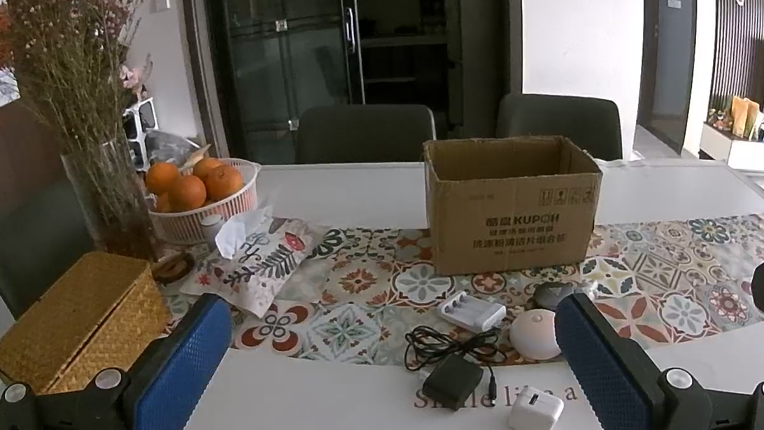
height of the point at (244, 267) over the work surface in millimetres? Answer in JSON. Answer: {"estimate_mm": 62}
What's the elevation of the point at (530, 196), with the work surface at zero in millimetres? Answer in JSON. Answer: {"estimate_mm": 129}
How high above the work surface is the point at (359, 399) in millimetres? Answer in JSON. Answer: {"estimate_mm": 0}
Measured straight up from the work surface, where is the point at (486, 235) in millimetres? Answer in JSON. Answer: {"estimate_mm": 75}
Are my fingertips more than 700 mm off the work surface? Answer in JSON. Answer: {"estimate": false}
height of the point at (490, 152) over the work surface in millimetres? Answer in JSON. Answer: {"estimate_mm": 134}
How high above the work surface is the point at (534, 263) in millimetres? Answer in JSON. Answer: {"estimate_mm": 16}
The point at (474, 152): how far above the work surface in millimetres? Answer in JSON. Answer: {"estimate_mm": 136}
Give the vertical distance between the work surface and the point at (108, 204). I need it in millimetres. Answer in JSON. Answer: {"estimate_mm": 151}
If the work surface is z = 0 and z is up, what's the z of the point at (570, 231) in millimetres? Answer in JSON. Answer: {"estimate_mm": 64}
